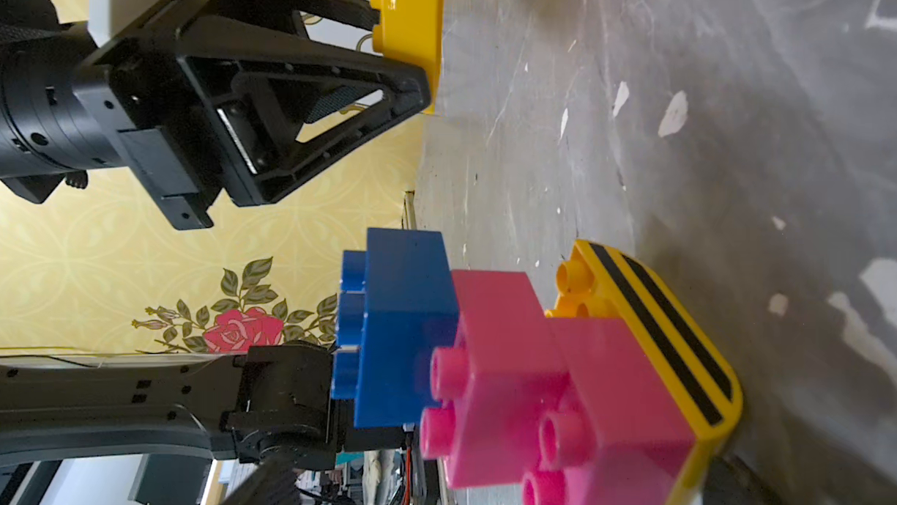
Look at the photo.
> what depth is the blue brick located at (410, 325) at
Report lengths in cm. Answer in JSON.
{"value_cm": 9.5}
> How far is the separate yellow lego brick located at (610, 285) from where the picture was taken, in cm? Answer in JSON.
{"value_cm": 11.4}
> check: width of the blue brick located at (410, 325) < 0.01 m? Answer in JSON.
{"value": false}
